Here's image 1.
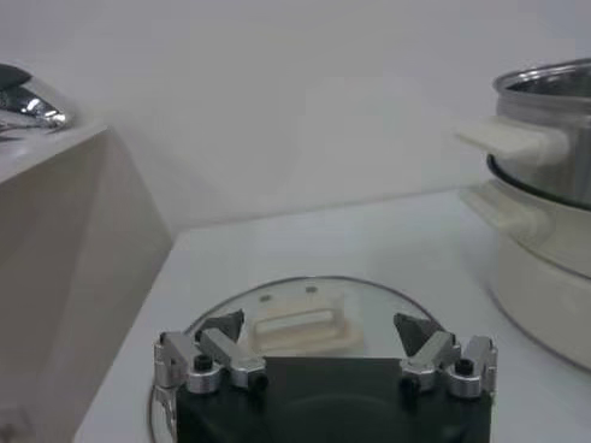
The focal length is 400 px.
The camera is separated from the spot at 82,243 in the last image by 71.7cm.
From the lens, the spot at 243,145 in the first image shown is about 65.3cm away.
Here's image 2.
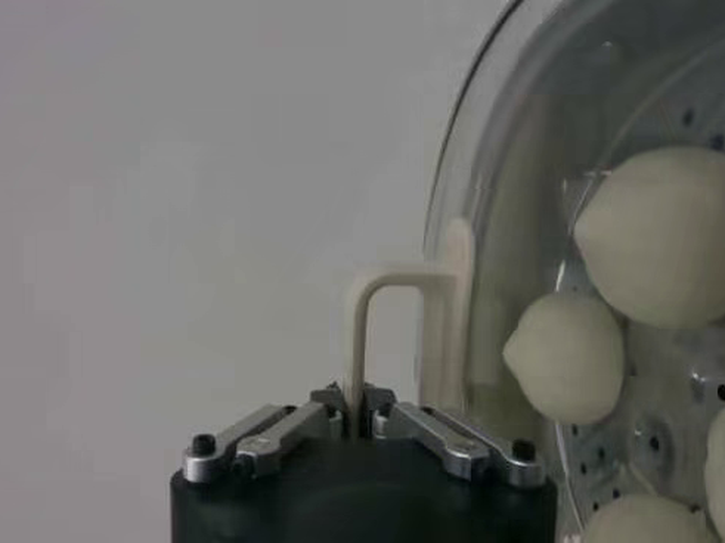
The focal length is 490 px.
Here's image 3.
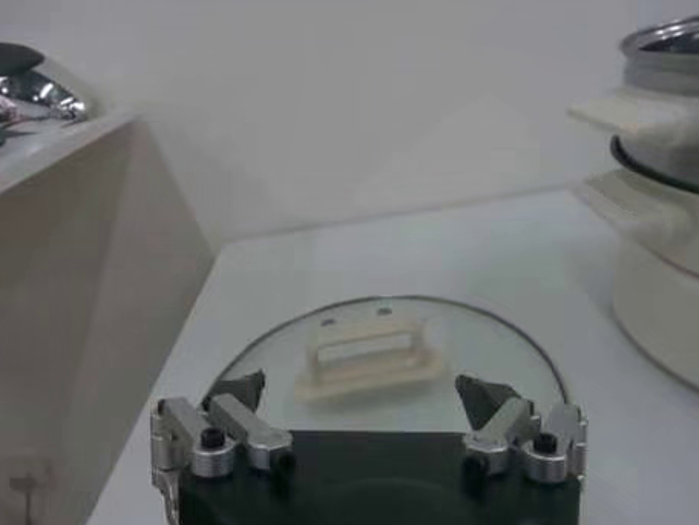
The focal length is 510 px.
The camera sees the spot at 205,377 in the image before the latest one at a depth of 52.2cm.
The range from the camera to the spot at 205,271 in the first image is 55.7cm.
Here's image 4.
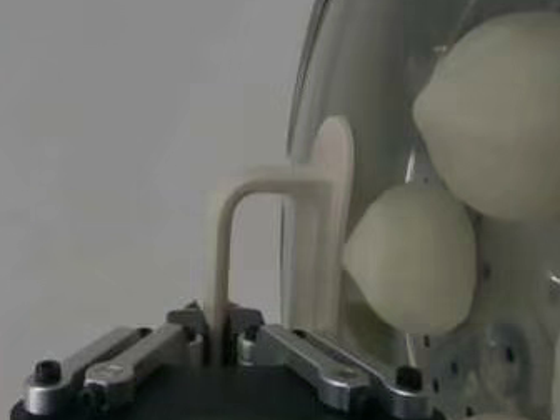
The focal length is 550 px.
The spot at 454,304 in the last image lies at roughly 26.3cm from the camera.
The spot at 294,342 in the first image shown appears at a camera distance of 35.4cm.
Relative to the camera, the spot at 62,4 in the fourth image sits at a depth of 44.1cm.
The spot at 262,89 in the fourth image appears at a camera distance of 50.4cm.
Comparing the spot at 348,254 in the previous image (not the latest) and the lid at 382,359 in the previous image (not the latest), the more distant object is the spot at 348,254 in the previous image (not the latest).
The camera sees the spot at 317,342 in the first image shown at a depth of 35.1cm.
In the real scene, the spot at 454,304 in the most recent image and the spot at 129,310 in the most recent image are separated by 35.9cm, point to point.
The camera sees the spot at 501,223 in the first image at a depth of 30.6cm.
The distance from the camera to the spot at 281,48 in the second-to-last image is 61.2cm.
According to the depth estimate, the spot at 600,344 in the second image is 25.0cm from the camera.
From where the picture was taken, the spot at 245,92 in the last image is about 50.4cm away.
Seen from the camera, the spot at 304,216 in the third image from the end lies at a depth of 49.7cm.
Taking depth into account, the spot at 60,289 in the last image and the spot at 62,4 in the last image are 26.6cm apart.
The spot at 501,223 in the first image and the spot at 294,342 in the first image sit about 20.1cm from each other.
